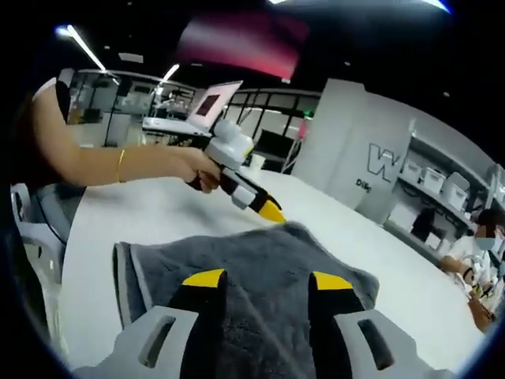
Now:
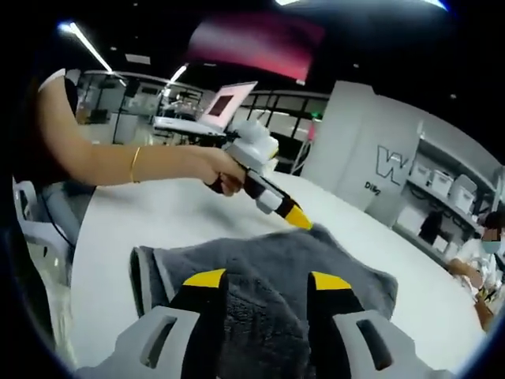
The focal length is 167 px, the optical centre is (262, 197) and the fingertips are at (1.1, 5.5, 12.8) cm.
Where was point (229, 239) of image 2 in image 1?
[205, 236]
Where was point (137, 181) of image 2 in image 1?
[123, 181]
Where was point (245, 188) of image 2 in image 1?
[221, 185]
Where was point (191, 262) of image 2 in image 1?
[165, 258]
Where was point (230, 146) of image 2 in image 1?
[209, 145]
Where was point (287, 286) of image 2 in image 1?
[257, 283]
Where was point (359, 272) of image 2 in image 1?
[338, 270]
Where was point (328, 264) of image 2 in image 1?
[305, 261]
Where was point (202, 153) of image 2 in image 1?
[180, 153]
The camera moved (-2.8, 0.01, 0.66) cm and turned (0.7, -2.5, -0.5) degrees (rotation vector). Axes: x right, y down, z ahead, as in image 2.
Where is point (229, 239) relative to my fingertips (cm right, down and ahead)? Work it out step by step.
Match in image 1: (205, 236)
Lens distortion: too large to triangulate
Depth ≈ 20.6 cm
Right of the camera ≈ -4.3 cm
Down from the camera ≈ 5.4 cm
Offset = (right, down, depth) − fingertips = (-4.3, 5.4, 20.6) − (1.1, 5.5, 12.8) = (-5.4, -0.1, 7.8) cm
Between the fingers? no
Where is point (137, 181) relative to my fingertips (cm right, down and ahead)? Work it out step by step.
Match in image 1: (123, 181)
Lens distortion: too large to triangulate
Depth ≈ 21.4 cm
Right of the camera ≈ -20.2 cm
Down from the camera ≈ -2.7 cm
Offset = (right, down, depth) − fingertips = (-20.2, -2.7, 21.4) − (1.1, 5.5, 12.8) = (-21.3, -8.2, 8.6) cm
Between the fingers? no
